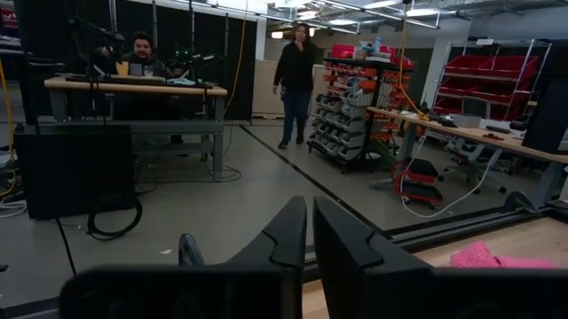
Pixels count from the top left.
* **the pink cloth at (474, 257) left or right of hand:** right
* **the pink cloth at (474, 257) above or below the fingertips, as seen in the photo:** below
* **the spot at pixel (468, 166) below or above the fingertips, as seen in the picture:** above
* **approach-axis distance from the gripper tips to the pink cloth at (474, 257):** 205 mm
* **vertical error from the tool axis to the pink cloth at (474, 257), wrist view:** down: 183 mm
